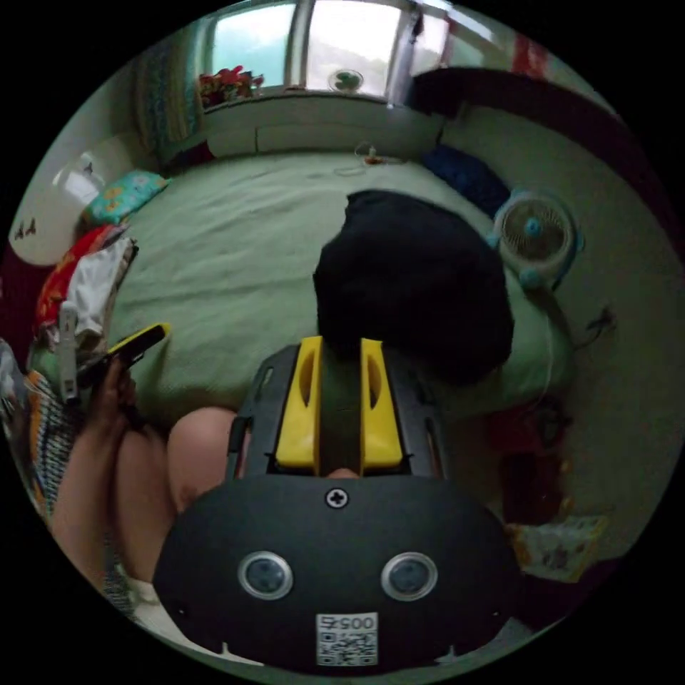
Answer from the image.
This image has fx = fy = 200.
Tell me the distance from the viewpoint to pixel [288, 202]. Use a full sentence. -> Relative to the camera, pixel [288, 202] sits at a depth of 543 millimetres.
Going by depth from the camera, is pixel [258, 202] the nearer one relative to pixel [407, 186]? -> yes
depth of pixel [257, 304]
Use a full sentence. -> From the viewpoint of this photo, pixel [257, 304] is 356 millimetres away.
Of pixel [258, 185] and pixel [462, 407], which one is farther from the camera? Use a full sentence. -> In terms of distance to the camera, between pixel [462, 407] and pixel [258, 185] the larger belongs to pixel [258, 185].
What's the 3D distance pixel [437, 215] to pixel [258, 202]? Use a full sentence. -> The vector from pixel [437, 215] to pixel [258, 202] has a length of 574 millimetres.
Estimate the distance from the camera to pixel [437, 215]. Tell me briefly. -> The distance between the lens and pixel [437, 215] is 327 millimetres.
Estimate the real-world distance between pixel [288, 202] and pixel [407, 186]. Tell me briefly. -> From pixel [288, 202] to pixel [407, 186] it is 578 millimetres.
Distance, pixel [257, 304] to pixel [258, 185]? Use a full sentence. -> Measured point to point, pixel [257, 304] and pixel [258, 185] are 682 millimetres apart.
